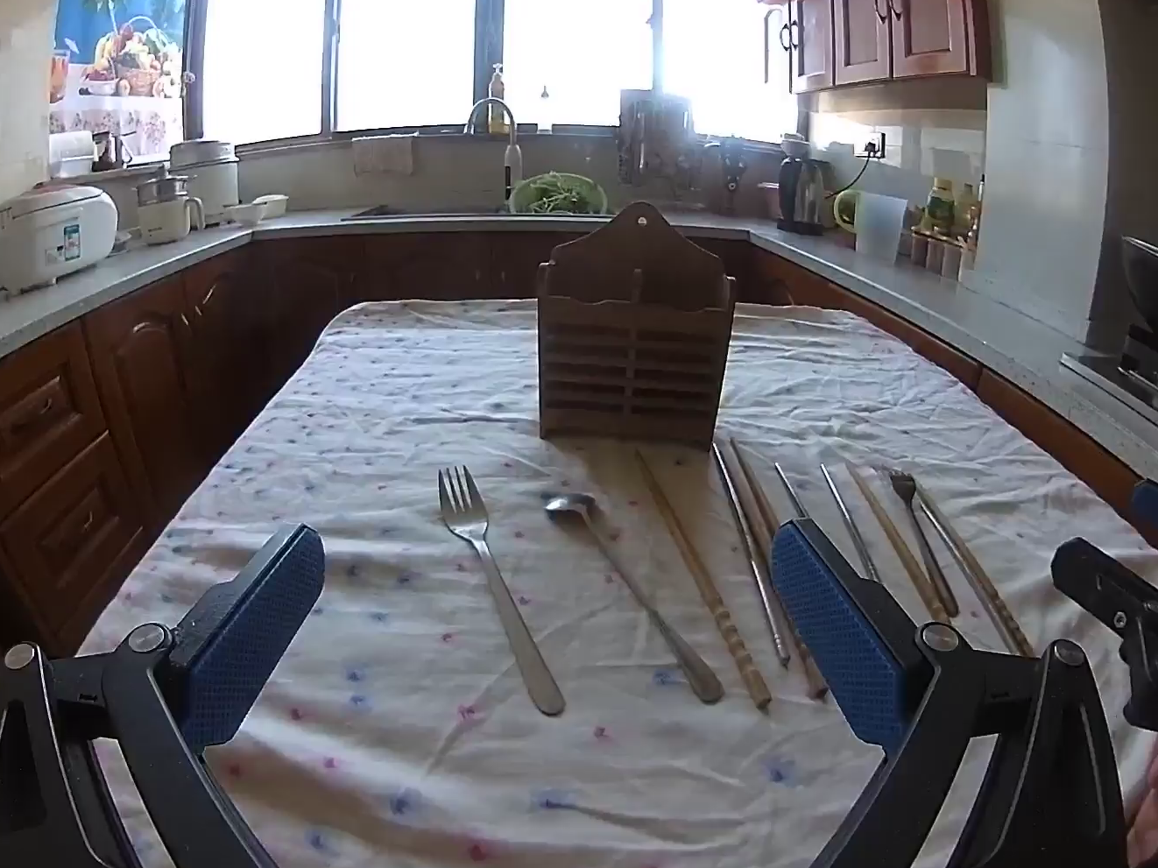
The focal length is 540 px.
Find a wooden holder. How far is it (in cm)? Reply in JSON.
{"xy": [636, 309], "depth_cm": 38.9}
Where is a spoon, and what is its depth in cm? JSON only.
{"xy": [703, 680], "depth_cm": 21.8}
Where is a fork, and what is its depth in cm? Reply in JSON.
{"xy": [461, 503], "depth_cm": 34.5}
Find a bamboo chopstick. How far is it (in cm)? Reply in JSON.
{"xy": [694, 561], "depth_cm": 29.5}
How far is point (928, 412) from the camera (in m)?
0.47
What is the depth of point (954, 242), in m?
0.94
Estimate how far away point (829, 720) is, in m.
0.18
